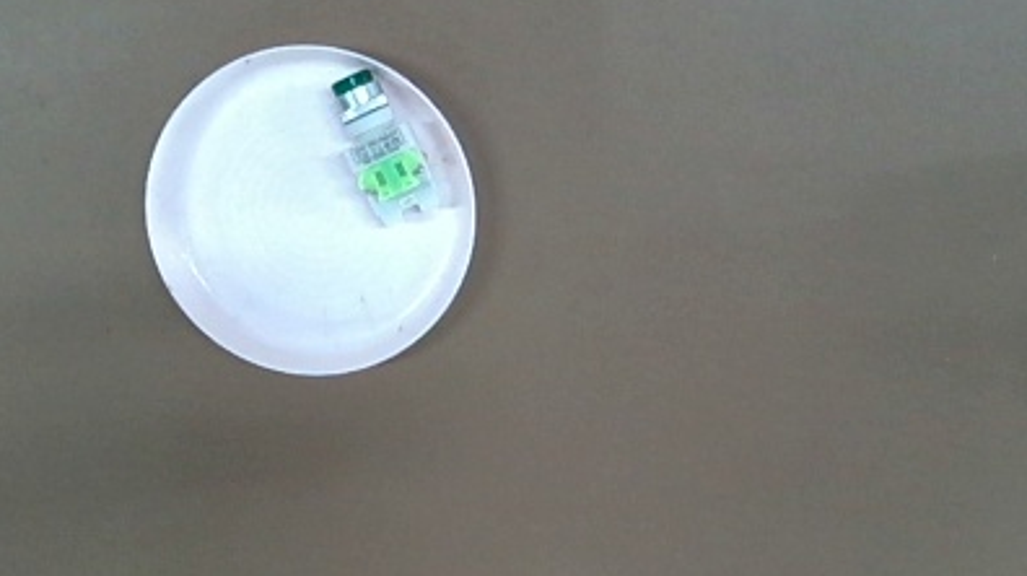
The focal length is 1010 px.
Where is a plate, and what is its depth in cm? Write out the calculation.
Position in the image: (276, 255)
Endpoints: (191, 90), (430, 329)
Apparent size = sqrt((430 - 191)^2 + (329 - 90)^2) = 338 px
Real size ≈ 18.7 cm
Depth = focal length * real size / apparent size = 1010 * 18.7 / 338 = 55.9 cm
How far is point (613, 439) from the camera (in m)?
0.59
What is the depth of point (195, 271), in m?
0.58
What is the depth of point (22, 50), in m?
0.56
